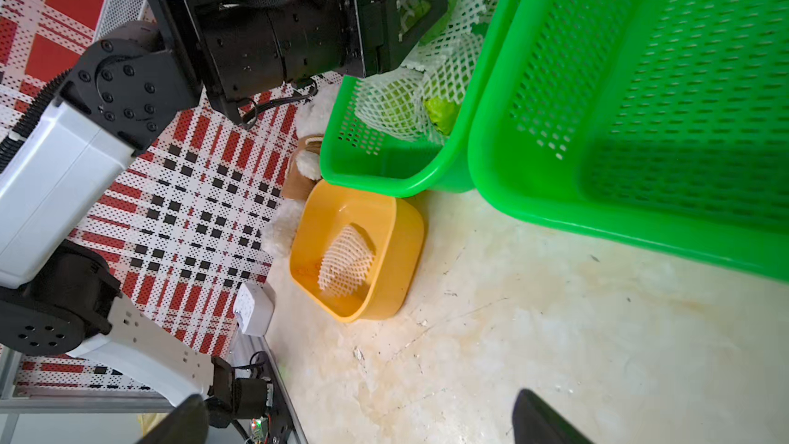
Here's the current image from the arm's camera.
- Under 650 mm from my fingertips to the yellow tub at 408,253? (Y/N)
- Y
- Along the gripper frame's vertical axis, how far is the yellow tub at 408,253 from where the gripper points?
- 87 mm down
